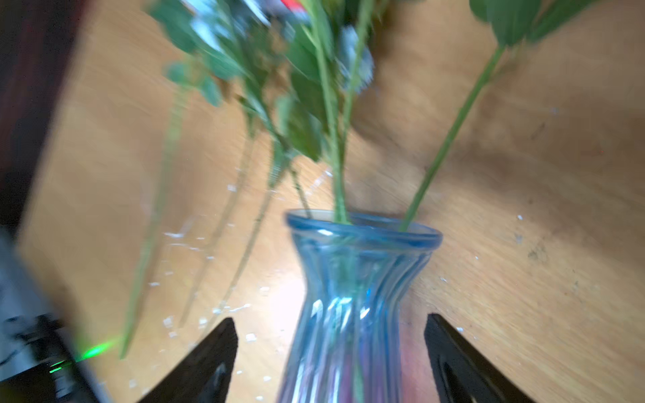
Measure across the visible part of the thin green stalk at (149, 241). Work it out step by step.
Actual span ≈ 35.1 cm
Edges: (123, 357), (186, 79)
Span in pixels = √((186 − 123)² + (357 − 79)²) = 285 px
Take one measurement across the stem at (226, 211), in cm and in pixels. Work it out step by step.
Actual span ≈ 22.2 cm
Edges: (184, 324), (254, 137)
Span in pixels = √((254 − 184)² + (324 − 137)²) = 200 px
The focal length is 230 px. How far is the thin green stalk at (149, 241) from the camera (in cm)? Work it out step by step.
Distance = focal length × actual span ÷ span in pixels = 230 × 35.1 ÷ 285 = 28.3 cm
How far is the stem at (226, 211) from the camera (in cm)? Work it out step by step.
Distance = focal length × actual span ÷ span in pixels = 230 × 22.2 ÷ 200 = 25.5 cm
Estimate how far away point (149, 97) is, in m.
0.287
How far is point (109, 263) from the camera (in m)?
0.313
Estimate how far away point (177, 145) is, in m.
0.270
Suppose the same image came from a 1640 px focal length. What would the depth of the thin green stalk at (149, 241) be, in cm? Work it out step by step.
Distance = focal length × actual span ÷ span in pixels = 1640 × 35.1 ÷ 285 = 202.0 cm
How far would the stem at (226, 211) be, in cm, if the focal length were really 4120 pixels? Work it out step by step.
Distance = focal length × actual span ÷ span in pixels = 4120 × 22.2 ÷ 200 = 457.3 cm
